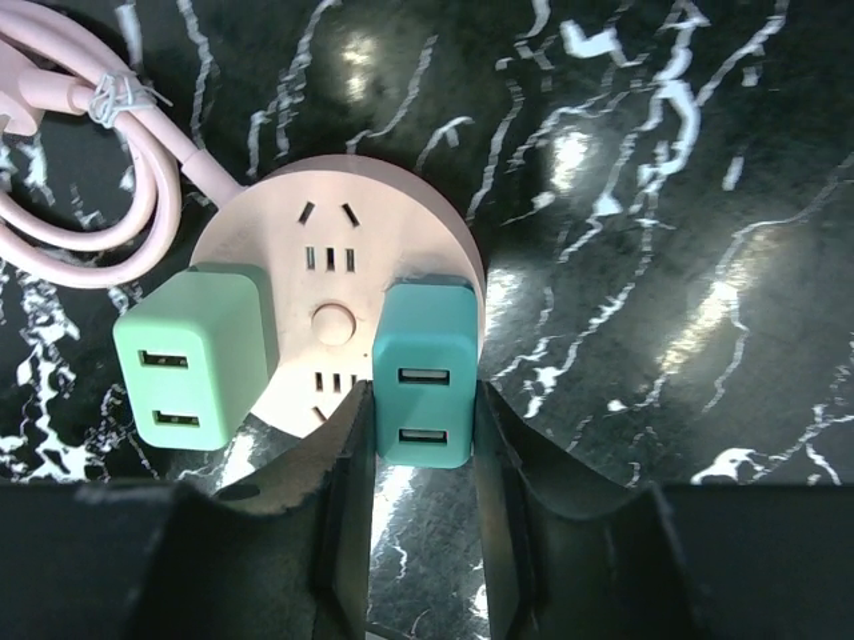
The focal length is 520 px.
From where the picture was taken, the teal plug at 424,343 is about 12 cm away.
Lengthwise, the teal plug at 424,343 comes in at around 5 cm.
